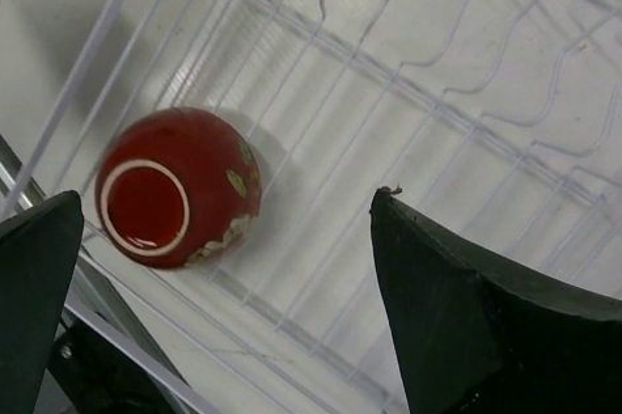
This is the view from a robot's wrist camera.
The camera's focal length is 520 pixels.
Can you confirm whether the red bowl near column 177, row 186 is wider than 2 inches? yes
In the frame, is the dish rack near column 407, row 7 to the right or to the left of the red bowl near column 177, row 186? right
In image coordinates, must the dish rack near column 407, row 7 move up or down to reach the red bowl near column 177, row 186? down
